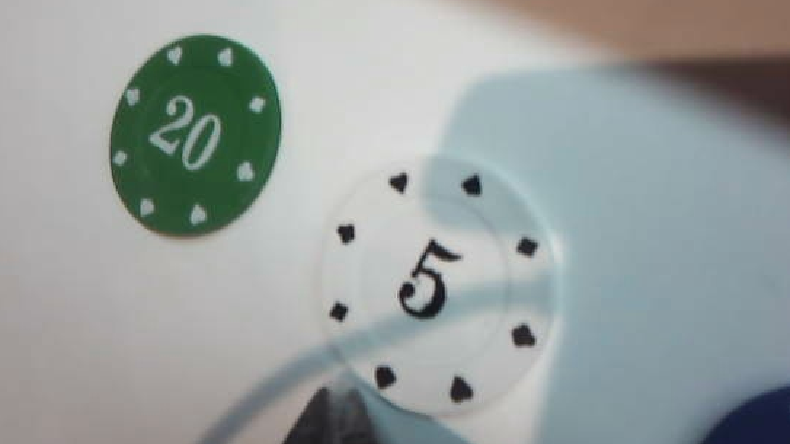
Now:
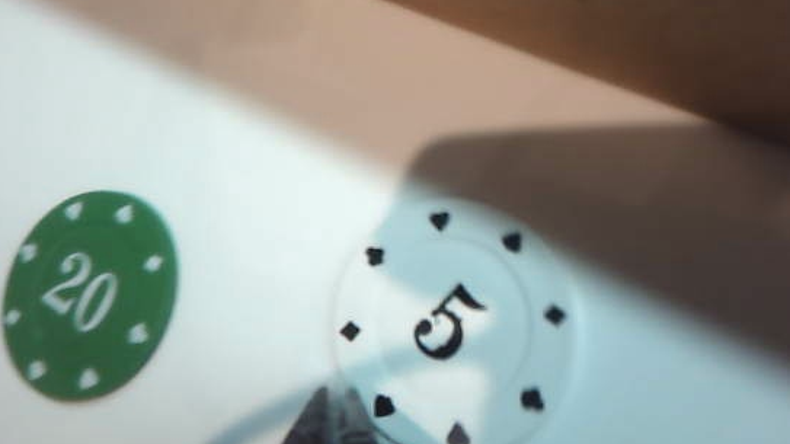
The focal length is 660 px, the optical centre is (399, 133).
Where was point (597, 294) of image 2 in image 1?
[741, 133]
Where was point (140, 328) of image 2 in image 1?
[246, 166]
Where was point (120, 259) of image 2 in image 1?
[224, 102]
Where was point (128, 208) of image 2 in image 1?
[230, 51]
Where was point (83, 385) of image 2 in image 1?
[191, 221]
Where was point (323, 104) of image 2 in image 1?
out of view
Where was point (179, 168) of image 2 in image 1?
[282, 11]
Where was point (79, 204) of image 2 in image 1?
[182, 48]
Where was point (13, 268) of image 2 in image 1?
[120, 110]
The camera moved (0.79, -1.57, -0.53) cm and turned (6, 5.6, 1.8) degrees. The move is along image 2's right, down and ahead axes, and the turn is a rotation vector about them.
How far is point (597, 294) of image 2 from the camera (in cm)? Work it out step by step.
Match in image 1: (741, 133)
Lens distortion: small
Without the rotation = (741, 133) rotated by (-6, -5.6, -1.8) degrees = (665, 192)
Parallax in y = 192 - 294 = -102 px
Pixels from centre = 192 - 133 = 59 px
Depth = (focal length * move down - pixels from centre * move ahead) / parallax = (660 * (-1.57) - 59 * (-0.53)) / (-102) = (-1036.2 - (-31.27)) / (-102) = -1004.93 / (-102) = 9.9 cm
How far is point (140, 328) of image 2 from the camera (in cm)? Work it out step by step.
Match in image 1: (246, 166)
Lens distortion: small
Without the rotation = (246, 166) rotated by (-6, -5.6, -1.8) degrees = (176, 244)
Parallax in y = 244 - 328 = -84 px
Pixels from centre = 244 - 133 = 111 px
Depth = (focal length * move down - pixels from centre * move ahead) / parallax = (660 * (-1.57) - 111 * (-0.53)) / (-84) = (-1036.2 - (-58.83)) / (-84) = -977.37 / (-84) = 11.6 cm
